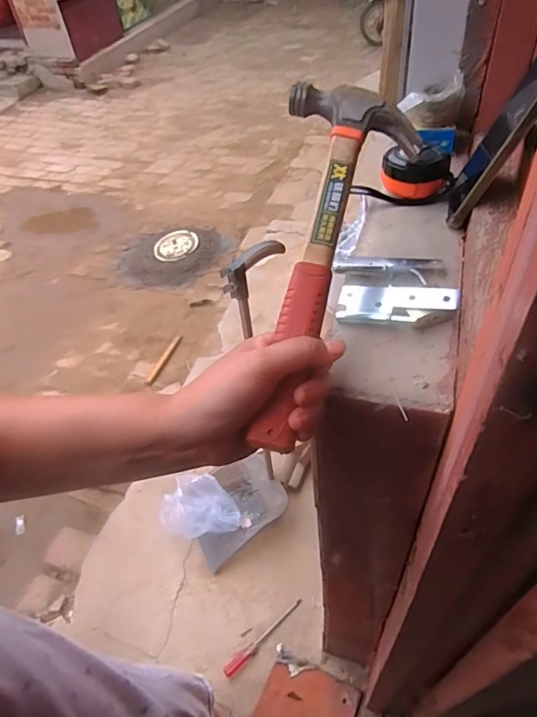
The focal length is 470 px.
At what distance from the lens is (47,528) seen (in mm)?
1820

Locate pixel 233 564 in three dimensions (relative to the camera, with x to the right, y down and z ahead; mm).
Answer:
(-94, 566, 1287)

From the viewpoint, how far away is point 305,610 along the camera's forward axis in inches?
46.23

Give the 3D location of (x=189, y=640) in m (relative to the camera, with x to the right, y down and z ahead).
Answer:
(-0.194, 0.704, 1.174)

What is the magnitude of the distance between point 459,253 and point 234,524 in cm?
107.8

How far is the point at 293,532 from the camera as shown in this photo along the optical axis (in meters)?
1.31

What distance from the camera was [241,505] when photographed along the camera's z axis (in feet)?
4.54

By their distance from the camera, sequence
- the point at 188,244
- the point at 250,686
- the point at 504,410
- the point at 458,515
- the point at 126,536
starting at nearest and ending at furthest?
the point at 504,410
the point at 458,515
the point at 250,686
the point at 126,536
the point at 188,244

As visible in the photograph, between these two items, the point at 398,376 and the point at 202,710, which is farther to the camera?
the point at 202,710

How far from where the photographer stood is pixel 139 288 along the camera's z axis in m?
2.77

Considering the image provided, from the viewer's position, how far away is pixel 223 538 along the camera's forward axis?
1299mm

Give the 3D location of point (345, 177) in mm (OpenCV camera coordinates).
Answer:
(59, -136, 353)

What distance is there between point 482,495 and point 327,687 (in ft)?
3.45

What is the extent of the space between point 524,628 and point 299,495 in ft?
3.43

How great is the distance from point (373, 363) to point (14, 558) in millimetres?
1766

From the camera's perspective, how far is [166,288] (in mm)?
2741

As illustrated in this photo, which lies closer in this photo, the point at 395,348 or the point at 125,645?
the point at 395,348

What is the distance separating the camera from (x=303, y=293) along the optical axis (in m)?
0.33

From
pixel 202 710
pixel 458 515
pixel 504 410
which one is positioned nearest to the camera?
pixel 504 410

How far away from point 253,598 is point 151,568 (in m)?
0.29

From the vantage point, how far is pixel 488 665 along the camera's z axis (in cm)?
43.0

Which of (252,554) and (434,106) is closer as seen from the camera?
(434,106)

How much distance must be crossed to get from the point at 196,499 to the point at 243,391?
1129 millimetres
